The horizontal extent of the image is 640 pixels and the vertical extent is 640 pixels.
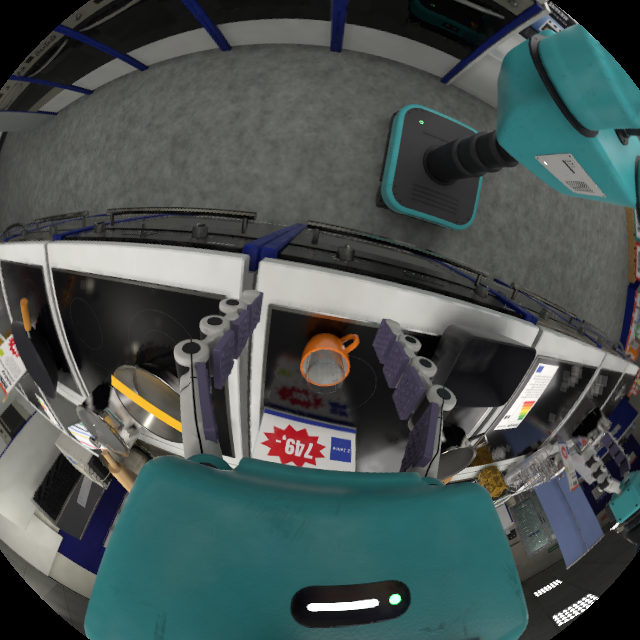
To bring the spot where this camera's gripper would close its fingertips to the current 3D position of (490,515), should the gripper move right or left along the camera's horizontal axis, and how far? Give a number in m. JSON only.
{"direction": "right", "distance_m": 0.038}

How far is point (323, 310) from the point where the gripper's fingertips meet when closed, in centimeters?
22.9

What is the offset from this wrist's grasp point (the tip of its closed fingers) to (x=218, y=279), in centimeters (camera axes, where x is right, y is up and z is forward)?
(-16.4, 7.1, 20.6)

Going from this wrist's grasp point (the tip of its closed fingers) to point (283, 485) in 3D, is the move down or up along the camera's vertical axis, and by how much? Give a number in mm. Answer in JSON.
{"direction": "down", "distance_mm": 26}

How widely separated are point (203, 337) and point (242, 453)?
61.5 cm

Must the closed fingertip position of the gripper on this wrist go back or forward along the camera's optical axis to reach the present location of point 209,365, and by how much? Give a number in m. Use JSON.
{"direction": "back", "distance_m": 0.060}

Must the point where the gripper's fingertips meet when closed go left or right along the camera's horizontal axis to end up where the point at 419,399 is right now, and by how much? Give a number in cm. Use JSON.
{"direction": "right", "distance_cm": 4.6}

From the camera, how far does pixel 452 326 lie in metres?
0.362

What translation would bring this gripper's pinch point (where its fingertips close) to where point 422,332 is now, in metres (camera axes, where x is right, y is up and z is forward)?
(0.178, -0.016, 0.238)

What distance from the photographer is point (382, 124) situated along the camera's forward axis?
909mm

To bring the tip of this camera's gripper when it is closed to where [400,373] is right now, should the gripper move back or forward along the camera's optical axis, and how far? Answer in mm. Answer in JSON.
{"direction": "back", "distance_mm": 27}

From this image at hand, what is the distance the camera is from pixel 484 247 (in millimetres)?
1172

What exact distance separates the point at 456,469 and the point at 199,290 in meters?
0.764

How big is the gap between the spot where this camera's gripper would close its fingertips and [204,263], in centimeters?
28.5

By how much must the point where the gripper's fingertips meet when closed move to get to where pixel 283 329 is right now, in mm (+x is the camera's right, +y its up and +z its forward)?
(-60, -10, 238)

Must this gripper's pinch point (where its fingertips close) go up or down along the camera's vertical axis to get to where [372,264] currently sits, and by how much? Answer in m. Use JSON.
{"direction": "up", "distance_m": 0.119}

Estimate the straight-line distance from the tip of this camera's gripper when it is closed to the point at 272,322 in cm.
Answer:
24.5

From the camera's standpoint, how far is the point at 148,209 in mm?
479

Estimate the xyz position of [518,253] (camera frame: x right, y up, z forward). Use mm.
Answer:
(1341, 449, 1166)

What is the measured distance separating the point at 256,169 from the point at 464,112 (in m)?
1.259
